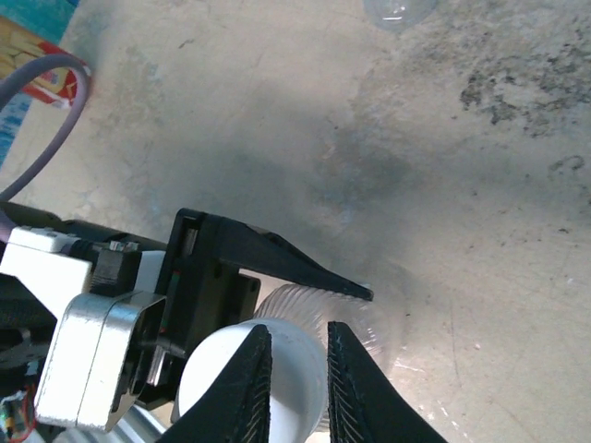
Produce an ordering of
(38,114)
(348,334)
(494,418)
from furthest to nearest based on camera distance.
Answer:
(38,114)
(494,418)
(348,334)

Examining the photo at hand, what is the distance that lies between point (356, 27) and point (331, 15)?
0.033 metres

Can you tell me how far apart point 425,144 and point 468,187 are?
50mm

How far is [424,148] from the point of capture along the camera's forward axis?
0.296 m

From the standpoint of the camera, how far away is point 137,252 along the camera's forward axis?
14.4 centimetres

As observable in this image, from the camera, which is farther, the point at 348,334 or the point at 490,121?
the point at 490,121

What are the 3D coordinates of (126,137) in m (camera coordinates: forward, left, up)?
(0.445, 0.208, 0.102)

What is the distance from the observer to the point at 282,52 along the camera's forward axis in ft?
1.224

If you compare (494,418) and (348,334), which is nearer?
(348,334)

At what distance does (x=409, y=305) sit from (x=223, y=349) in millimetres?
208

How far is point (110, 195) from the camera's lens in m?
0.438

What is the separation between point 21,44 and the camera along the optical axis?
16.32 inches

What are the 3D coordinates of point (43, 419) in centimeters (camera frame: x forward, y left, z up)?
(11.4, 8.0, -6.4)

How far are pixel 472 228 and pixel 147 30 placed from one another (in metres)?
0.458

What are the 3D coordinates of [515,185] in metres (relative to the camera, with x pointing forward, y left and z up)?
(0.264, -0.162, 0.025)

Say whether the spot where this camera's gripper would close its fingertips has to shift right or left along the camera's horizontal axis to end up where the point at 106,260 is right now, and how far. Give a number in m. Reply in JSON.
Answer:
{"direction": "left", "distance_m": 0.069}

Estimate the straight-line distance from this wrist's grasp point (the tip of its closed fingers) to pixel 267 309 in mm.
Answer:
78

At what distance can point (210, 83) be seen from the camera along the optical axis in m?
0.406

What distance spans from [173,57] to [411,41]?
11.10 inches

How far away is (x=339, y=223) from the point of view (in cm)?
31.3

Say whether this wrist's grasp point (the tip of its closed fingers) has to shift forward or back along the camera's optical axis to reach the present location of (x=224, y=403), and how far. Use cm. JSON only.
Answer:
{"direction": "back", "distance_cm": 3.8}

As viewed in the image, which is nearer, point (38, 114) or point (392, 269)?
point (392, 269)

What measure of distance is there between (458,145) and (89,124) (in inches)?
17.95

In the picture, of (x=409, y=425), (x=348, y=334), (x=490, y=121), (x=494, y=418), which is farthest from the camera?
(x=490, y=121)

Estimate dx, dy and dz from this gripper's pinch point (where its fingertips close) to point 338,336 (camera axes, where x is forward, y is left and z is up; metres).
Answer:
(-0.013, -0.008, 0.006)

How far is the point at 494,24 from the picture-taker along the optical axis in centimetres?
29.2

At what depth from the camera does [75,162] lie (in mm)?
478
